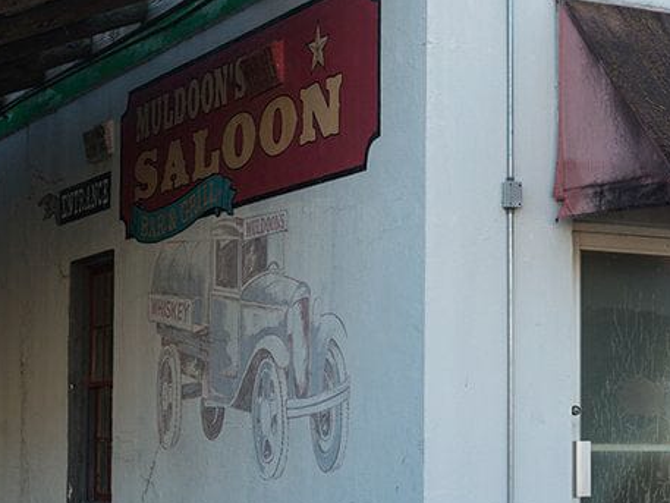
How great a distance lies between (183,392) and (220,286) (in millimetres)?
780

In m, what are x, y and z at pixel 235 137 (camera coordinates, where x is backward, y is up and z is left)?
(-9.37, 0.67, 0.58)

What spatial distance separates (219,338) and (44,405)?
3.16 metres

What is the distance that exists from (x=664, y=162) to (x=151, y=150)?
14.9 feet

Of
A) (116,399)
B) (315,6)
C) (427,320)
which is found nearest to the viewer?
(427,320)

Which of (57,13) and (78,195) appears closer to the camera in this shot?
(57,13)

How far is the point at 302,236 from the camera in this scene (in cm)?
847

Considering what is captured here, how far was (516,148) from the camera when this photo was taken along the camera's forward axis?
753 centimetres

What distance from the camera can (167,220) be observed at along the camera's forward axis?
10.1 m

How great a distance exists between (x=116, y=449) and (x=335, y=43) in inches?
144

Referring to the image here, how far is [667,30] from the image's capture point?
7.81 meters

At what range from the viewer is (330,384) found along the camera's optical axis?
26.3ft

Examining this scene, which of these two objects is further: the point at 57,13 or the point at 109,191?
the point at 109,191

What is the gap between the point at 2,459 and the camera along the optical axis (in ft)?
41.8

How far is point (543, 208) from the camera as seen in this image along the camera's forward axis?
297 inches

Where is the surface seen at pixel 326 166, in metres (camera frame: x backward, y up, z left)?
(-8.28, 0.44, 0.04)

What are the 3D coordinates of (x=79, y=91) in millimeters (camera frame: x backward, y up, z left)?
(-11773, 1155, 1837)

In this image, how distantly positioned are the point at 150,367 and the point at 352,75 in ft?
9.68

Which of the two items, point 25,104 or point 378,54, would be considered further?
point 25,104

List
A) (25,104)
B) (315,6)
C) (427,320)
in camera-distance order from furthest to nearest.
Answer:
(25,104), (315,6), (427,320)

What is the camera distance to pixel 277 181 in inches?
348

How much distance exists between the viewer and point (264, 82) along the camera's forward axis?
9.00 metres

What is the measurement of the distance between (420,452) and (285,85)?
254 cm
